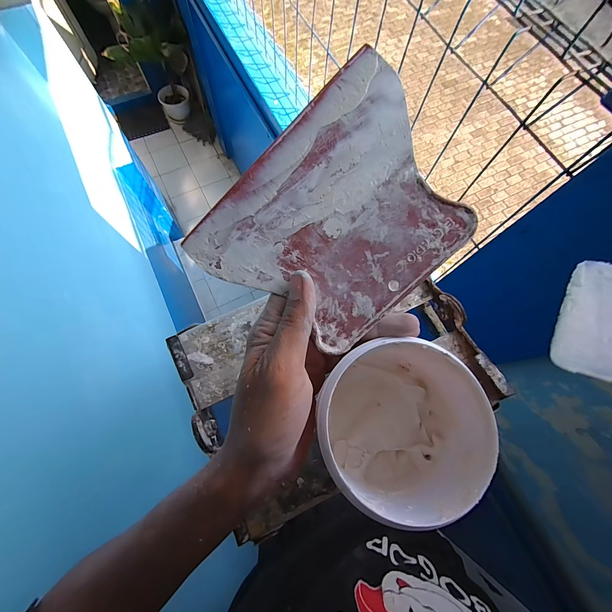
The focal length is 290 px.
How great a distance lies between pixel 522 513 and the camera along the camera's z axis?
81.1cm

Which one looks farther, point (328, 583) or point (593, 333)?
point (328, 583)

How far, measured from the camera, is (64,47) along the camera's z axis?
1.328 m

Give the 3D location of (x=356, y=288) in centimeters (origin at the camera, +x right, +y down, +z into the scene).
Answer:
(3.4, -1.2, 19.2)

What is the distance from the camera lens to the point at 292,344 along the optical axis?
17.0cm

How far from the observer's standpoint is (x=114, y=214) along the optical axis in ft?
5.023

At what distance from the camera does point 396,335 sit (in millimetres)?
195

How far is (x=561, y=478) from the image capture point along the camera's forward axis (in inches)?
25.51

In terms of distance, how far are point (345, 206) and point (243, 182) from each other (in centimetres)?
6.9

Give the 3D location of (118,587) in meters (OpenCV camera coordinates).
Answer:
(-0.132, 0.197, 0.200)

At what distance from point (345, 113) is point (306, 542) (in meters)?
0.451

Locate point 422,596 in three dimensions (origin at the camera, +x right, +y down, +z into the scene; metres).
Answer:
(0.110, 0.275, 0.270)

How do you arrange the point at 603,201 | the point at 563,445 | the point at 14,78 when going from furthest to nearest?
1. the point at 14,78
2. the point at 563,445
3. the point at 603,201

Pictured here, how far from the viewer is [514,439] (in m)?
0.736

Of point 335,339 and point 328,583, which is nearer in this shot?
point 335,339

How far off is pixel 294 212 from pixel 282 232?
0.015 m

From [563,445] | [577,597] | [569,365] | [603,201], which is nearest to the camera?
[569,365]

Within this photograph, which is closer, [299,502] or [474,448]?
[474,448]

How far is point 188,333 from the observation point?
299mm

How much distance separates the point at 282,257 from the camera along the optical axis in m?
0.191

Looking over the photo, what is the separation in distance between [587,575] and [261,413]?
103.9 centimetres

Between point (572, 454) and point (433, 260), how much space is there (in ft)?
2.354

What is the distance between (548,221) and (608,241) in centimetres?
7.5
